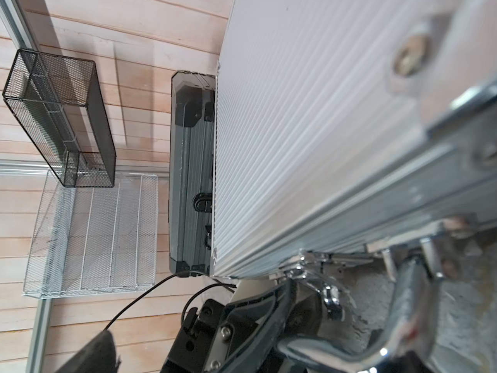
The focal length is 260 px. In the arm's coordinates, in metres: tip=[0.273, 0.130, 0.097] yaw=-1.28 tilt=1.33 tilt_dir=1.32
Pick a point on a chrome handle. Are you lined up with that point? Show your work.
Chrome handle: pixel (370, 355)
Going straight down, the gripper lands at: (430, 320)
Offset right in the picture ≈ 0.027 m (measured in the arm's xy plane; from this camera angle, the point appears left of the landing spot)
Offset up in the picture ≈ 0.006 m (measured in the arm's xy plane; from this camera angle, the point appears below the landing spot)
Picture right, in the arm's axes = (cos(yaw), sin(yaw)) = (cos(-1.28), sin(-1.28)) = (0.287, -0.958)
Picture up, in the arm's axes = (-sin(yaw), cos(yaw)) = (0.958, 0.287)
Move = offset right × picture right + offset up × picture up = 0.027 × (0.287, -0.958) + 0.006 × (0.958, 0.287) = (0.013, -0.024) m
Goal = tip + move = (0.273, 0.130) + (0.013, -0.024) = (0.286, 0.106) m
Length of the move = √(0.013² + (-0.024)²) = 0.027 m
Lined up (within 0.02 m)? 0.027 ≥ 0.02, so no
